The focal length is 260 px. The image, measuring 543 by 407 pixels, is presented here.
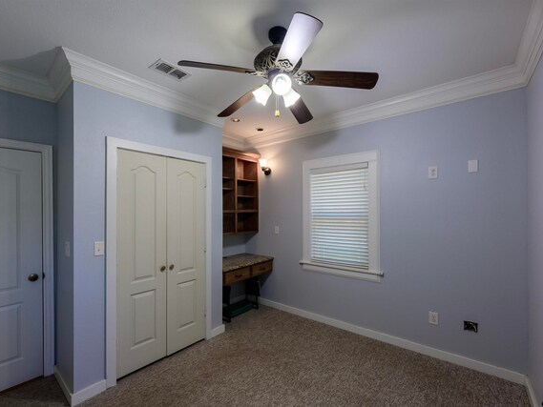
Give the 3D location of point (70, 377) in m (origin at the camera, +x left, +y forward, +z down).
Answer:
(1.57, 2.01, 1.36)

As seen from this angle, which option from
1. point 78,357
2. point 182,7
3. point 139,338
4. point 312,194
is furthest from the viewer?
point 312,194

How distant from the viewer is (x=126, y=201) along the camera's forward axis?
2275 mm

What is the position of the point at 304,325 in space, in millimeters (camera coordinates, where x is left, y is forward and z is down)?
(-419, 3269, 1531)

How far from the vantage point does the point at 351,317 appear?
311cm

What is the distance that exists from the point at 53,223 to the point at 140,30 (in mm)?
1819

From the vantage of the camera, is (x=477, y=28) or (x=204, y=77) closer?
(x=477, y=28)

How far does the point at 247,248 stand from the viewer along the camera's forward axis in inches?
165

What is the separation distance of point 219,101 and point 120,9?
131 centimetres

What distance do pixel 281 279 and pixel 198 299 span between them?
132 cm

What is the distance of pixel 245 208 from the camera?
13.5 ft

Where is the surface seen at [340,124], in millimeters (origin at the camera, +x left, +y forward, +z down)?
(-834, 3173, -962)

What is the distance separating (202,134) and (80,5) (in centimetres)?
152

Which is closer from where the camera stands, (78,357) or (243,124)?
(78,357)

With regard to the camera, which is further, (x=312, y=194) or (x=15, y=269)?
(x=312, y=194)

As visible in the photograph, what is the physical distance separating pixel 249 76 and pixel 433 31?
4.49 ft

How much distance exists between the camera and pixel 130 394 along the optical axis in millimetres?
2056

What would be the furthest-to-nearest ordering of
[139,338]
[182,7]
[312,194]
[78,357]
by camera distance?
[312,194] → [139,338] → [78,357] → [182,7]

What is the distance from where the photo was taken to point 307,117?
214 cm

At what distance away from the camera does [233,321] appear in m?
3.39

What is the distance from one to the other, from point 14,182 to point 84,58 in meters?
1.19

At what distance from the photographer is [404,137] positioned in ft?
9.02

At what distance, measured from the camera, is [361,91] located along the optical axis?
2.56m
